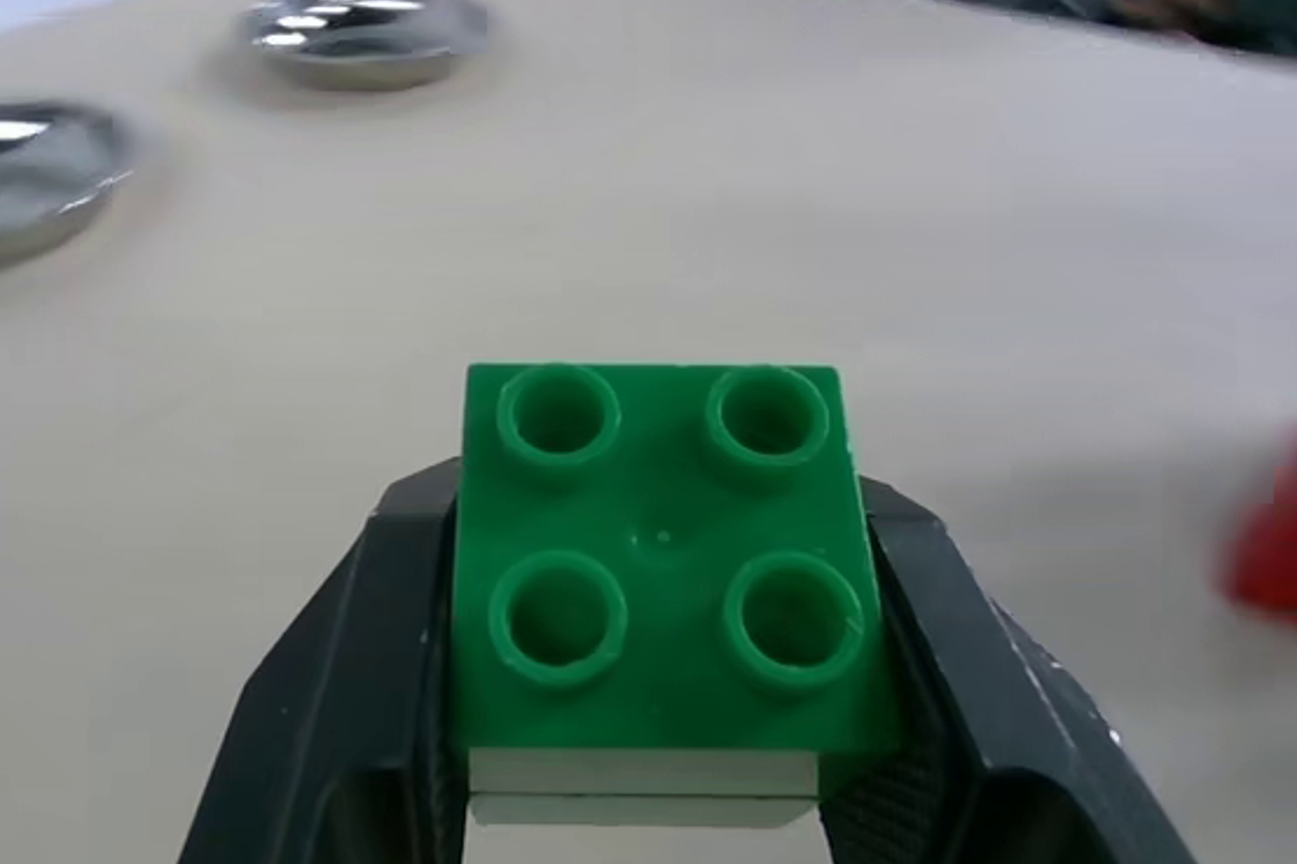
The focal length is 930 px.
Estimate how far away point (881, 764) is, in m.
0.07
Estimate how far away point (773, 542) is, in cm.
7.2
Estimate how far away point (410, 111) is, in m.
0.50
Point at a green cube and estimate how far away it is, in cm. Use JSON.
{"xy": [661, 570], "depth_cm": 7.1}
